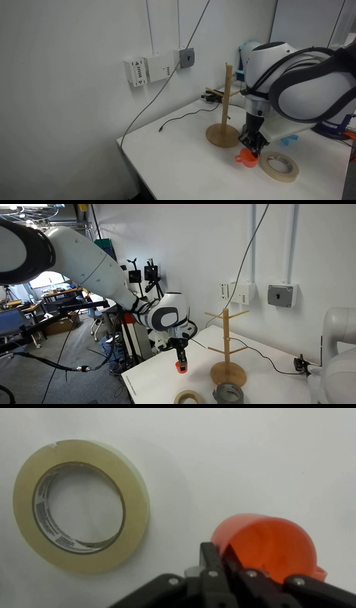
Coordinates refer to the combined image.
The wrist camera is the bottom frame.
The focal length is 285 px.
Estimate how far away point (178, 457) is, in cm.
25.0
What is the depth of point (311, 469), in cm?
24.6
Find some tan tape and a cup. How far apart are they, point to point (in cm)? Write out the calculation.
Tan tape: pixel (135, 512), depth ~ 24.5 cm
Cup: pixel (273, 544), depth ~ 20.0 cm
Offset across the image ~ 10.4 cm
Depth offset = 24.5 - 20.0 = 4.5 cm
Distance = sqrt(offset across the image**2 + depth offset**2) = sqrt(10.4**2 + 4.5**2) = 11.3 cm
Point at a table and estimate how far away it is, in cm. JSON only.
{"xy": [339, 442], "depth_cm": 23.9}
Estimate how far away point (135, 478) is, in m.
0.238
